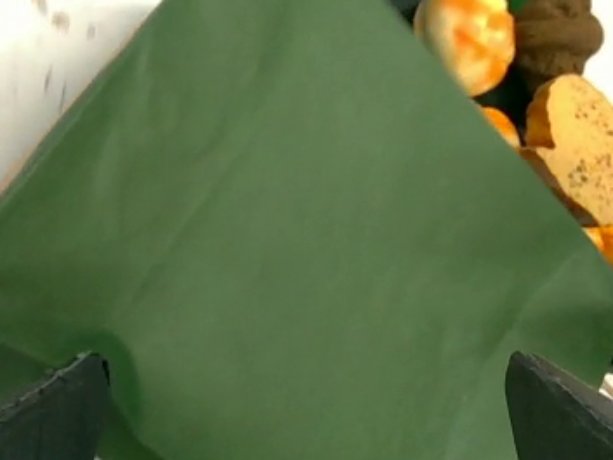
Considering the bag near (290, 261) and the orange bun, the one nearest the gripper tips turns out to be the bag.
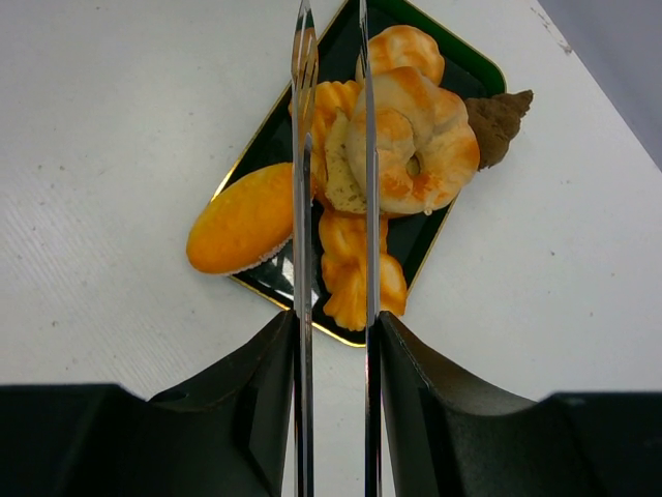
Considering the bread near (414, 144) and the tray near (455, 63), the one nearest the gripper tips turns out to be the bread.
